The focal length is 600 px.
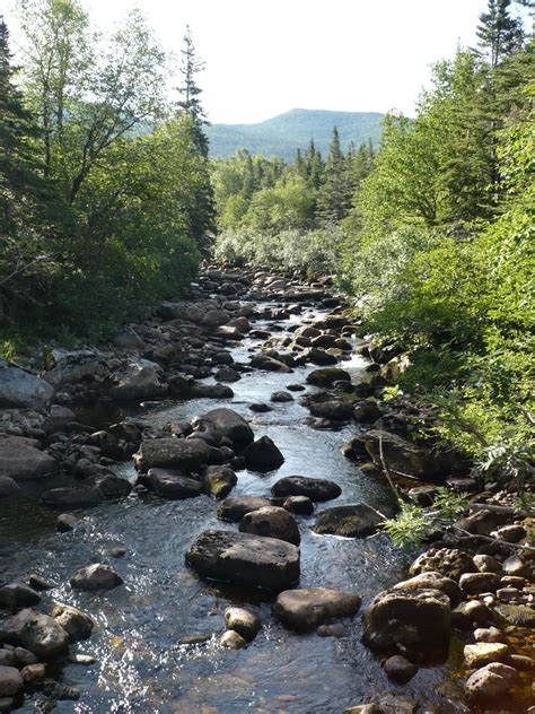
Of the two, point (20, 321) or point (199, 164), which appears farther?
point (199, 164)

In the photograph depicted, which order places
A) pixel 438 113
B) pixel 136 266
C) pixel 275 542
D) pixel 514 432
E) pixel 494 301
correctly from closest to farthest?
pixel 514 432 → pixel 275 542 → pixel 494 301 → pixel 136 266 → pixel 438 113

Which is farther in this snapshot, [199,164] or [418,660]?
[199,164]

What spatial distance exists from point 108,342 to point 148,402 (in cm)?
615

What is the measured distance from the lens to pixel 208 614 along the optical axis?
884 centimetres

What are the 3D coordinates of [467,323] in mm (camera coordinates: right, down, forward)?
(5020, -834, 15125)

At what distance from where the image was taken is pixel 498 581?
9.31 metres

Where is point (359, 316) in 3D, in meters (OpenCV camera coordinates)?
(5.02, -2.19, 32.97)

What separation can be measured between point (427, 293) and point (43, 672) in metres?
13.6

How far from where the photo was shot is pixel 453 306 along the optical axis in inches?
621

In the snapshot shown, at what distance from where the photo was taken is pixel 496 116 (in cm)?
2861

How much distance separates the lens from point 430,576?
364 inches

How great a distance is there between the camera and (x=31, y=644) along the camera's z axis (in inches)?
298

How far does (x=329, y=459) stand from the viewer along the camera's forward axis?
613 inches

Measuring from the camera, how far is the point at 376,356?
25656 millimetres

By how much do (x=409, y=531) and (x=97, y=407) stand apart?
1440cm

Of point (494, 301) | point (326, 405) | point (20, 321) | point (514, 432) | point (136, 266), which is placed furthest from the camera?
point (136, 266)

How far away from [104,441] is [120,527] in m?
4.36

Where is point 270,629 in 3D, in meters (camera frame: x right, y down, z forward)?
(0.04, 3.84, 8.51)

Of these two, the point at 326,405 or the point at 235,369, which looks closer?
the point at 326,405

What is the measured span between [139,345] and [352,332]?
11.8m

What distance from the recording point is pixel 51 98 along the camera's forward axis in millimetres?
27281

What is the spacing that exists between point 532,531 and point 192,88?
199 feet
